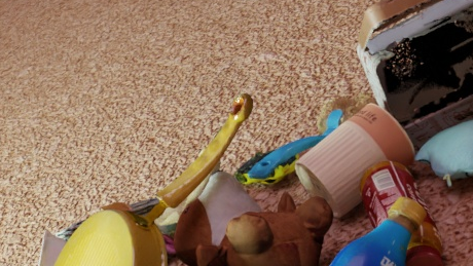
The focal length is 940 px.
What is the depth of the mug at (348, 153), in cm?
104.3
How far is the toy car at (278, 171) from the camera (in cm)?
116.7
